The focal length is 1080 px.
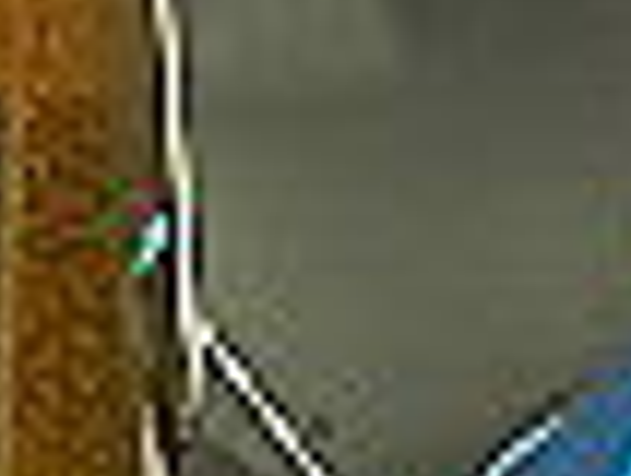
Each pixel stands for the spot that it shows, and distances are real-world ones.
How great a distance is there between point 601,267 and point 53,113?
405 millimetres

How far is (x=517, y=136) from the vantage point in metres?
0.444

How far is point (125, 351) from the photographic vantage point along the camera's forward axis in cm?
70.2

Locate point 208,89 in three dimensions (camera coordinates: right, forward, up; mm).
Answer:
(-43, 432, 58)

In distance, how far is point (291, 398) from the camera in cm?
40.6

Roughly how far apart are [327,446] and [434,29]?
174mm

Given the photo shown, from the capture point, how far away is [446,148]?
1.442 feet

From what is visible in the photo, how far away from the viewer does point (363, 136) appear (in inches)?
17.18

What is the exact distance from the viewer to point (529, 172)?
0.441 metres

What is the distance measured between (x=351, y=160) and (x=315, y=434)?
0.109m

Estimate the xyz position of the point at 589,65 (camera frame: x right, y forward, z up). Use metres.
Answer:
(0.110, 0.455, 0.068)

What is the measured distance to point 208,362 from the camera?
0.401 metres

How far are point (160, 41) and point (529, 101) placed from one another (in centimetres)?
15.0

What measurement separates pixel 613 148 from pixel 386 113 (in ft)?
0.302

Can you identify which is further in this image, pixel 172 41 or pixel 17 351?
pixel 17 351

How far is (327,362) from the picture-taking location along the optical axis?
16.18 inches

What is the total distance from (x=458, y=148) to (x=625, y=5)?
94 millimetres

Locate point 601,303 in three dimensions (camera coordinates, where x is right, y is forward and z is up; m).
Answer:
(0.112, 0.432, -0.027)

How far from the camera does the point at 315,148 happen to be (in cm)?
43.2
